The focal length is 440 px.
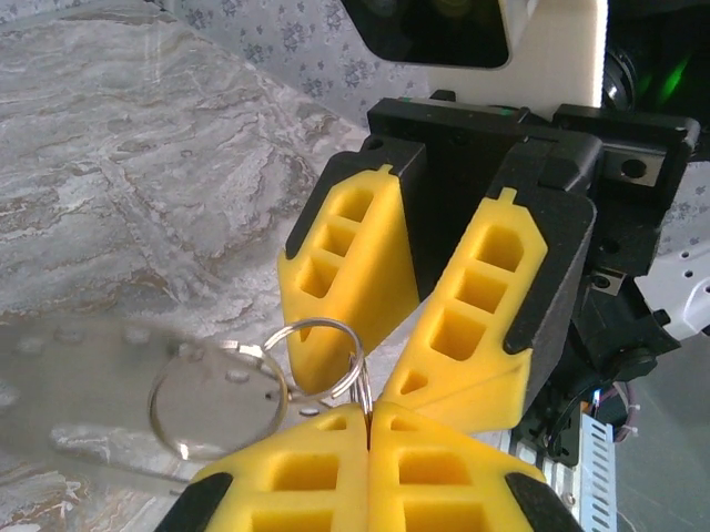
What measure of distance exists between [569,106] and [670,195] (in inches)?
1.43

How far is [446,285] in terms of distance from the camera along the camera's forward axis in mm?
102

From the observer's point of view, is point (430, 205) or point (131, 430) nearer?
point (430, 205)

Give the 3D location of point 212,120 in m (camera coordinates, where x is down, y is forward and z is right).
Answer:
(-0.184, 0.545, -0.186)

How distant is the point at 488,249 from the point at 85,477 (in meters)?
0.311

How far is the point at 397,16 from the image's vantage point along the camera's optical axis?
10.7 centimetres

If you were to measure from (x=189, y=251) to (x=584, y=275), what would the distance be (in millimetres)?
366

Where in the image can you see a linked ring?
(320, 358)

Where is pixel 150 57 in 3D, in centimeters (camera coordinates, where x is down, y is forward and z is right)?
(-28.1, 57.7, -28.1)

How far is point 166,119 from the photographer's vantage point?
1.696ft

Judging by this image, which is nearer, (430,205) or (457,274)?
(457,274)

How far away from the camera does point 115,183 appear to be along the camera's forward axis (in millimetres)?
434

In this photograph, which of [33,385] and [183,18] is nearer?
[33,385]

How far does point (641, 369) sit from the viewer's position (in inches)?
15.08

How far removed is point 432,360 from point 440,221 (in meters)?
0.069

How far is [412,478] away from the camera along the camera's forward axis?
0.072m

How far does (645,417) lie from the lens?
1.642 feet

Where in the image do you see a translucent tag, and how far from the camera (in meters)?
(101, 366), 0.328 meters

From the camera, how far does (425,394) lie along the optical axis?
0.310ft

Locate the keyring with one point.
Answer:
(363, 376)
